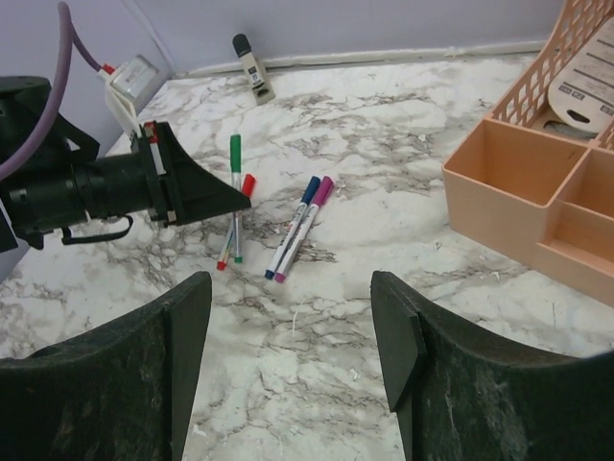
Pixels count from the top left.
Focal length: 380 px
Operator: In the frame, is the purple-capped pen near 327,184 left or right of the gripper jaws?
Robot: Right.
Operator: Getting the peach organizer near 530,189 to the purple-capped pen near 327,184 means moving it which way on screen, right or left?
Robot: Left.
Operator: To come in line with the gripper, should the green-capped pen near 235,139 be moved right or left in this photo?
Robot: Right.
